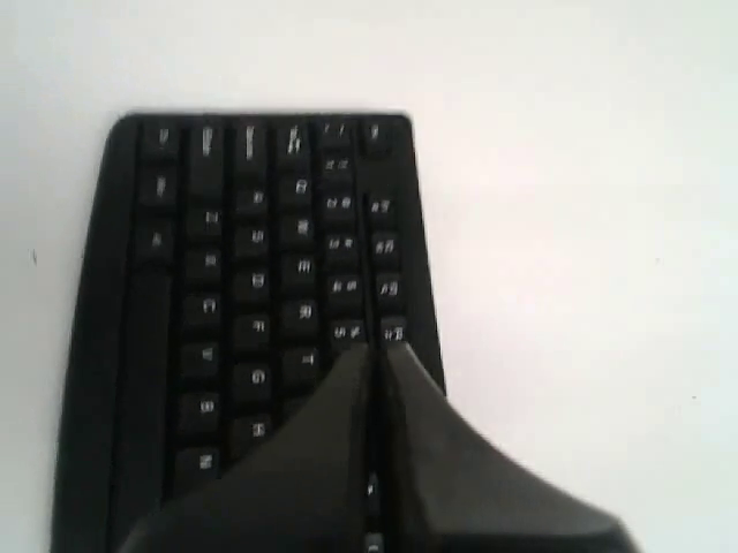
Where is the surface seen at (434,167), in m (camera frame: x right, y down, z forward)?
(0.034, -0.044, 0.291)

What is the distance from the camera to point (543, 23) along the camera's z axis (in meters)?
0.34

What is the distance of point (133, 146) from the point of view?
9.94 inches

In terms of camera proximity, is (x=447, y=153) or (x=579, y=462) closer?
(x=579, y=462)

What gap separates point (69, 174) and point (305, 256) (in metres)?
0.12

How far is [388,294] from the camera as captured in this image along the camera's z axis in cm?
23.6

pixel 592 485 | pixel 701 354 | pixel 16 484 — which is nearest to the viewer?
pixel 16 484

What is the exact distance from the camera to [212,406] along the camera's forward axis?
0.696 feet

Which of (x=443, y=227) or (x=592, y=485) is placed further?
(x=443, y=227)

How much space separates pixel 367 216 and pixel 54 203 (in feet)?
0.46

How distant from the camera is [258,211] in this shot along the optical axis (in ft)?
0.80

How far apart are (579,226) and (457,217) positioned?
0.06 metres

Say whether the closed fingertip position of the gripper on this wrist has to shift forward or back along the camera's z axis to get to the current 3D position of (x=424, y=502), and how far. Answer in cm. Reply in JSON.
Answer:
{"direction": "back", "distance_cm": 6.1}

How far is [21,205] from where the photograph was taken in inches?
9.91

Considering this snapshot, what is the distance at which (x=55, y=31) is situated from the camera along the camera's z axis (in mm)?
287

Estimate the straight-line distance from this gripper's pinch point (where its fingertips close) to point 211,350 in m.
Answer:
0.12

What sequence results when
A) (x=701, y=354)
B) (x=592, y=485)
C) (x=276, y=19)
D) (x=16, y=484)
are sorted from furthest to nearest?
1. (x=276, y=19)
2. (x=701, y=354)
3. (x=592, y=485)
4. (x=16, y=484)

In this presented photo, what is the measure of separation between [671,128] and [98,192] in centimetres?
29.9

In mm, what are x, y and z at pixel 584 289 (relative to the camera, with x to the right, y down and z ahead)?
(105, 18, 277)

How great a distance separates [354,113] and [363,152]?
23 millimetres

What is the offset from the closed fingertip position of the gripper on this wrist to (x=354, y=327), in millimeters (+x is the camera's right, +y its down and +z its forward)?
(-7, -3, 109)

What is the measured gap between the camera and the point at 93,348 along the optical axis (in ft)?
0.72

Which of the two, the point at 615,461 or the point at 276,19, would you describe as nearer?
the point at 615,461

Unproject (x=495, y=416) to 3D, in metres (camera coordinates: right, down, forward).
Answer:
(0.055, 0.071, 0.247)

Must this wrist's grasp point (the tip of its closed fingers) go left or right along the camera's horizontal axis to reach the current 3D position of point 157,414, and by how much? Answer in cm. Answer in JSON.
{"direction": "left", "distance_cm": 7.9}

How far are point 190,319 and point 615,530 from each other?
0.635 ft

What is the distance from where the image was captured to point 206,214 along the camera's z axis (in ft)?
0.79
